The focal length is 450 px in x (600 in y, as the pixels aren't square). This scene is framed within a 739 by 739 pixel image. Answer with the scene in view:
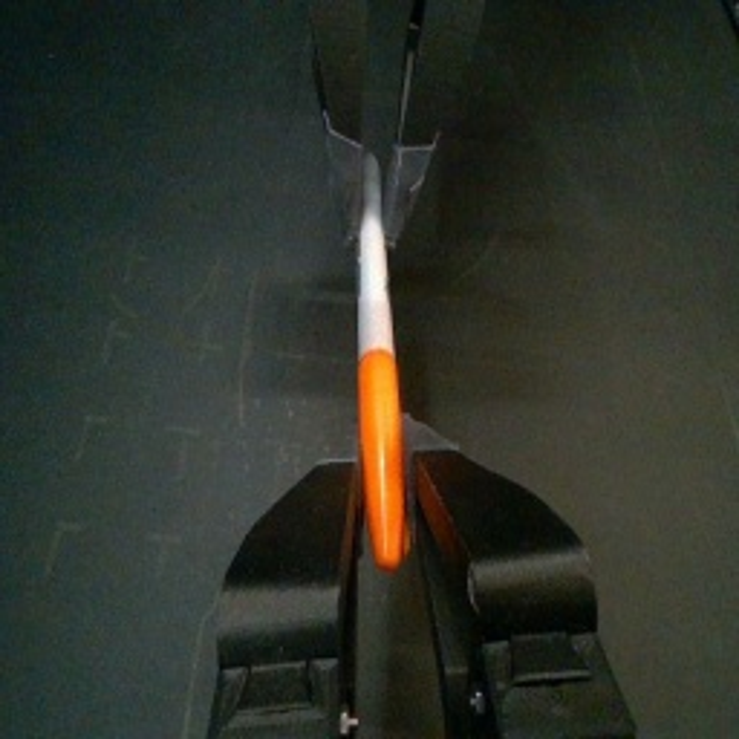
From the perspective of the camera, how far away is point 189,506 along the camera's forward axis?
0.191 meters

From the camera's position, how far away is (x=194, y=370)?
0.699 feet

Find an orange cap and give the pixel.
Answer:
(376, 434)

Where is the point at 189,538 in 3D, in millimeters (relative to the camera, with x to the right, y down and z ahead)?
(-75, 51, 187)

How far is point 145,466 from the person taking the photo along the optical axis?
196 millimetres

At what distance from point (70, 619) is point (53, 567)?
18 mm

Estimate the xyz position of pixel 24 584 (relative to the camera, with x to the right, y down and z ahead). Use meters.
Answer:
(-0.137, 0.062, 0.177)

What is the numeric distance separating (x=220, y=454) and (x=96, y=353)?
0.074 metres

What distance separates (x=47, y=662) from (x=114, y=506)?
0.154 ft

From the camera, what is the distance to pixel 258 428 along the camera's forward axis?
0.670 feet

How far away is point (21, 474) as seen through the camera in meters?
0.191

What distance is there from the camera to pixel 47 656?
6.70 inches

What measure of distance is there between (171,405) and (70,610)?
7.2 cm

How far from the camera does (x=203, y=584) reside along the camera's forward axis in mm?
181

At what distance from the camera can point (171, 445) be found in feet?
0.654
